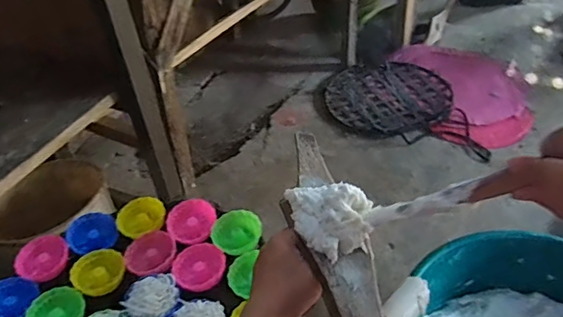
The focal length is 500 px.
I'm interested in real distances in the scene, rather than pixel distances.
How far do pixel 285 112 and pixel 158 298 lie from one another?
3.367 ft

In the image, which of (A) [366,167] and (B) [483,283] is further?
(A) [366,167]

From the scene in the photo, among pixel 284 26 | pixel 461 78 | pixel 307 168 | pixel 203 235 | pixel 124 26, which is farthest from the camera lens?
pixel 284 26

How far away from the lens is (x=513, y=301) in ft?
2.92

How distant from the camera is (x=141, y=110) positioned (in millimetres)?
800

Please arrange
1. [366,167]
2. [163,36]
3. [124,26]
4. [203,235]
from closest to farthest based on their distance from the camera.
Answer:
1. [203,235]
2. [124,26]
3. [163,36]
4. [366,167]

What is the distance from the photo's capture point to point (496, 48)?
172.2cm

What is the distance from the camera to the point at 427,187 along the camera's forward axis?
1206 mm

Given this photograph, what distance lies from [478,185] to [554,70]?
4.728ft

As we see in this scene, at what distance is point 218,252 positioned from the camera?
599 mm

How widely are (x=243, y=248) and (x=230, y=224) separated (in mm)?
34

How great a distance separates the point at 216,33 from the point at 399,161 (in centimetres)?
59.2

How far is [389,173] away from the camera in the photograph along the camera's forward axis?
1258 mm

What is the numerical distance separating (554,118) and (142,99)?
1151 millimetres

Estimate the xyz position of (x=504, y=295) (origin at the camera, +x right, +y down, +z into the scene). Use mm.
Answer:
(405, 248, 902)

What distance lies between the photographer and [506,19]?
6.127 feet

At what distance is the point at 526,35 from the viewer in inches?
68.09

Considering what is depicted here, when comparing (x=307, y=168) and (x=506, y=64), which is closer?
(x=307, y=168)

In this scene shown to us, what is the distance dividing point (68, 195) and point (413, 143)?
850mm

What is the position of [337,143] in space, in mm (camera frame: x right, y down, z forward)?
(152, -40, 1346)

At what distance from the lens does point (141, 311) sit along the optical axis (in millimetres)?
538

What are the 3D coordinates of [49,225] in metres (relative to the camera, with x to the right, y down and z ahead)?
(-0.486, 0.141, 1.043)

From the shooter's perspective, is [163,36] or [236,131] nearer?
[163,36]
